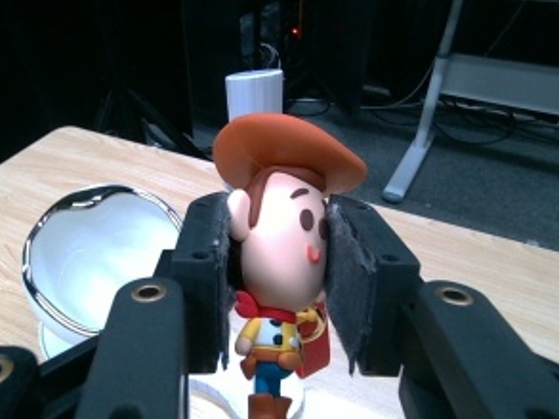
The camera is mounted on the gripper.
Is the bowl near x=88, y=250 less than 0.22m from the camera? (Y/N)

N

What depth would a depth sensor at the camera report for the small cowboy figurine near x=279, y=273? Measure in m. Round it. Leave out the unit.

0.1

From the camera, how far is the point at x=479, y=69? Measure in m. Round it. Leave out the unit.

1.4

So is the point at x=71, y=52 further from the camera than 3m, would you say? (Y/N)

N

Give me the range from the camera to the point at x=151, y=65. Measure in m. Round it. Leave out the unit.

1.5

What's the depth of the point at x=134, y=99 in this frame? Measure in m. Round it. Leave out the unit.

1.5

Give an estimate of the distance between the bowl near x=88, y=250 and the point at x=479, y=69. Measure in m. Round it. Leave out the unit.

1.4

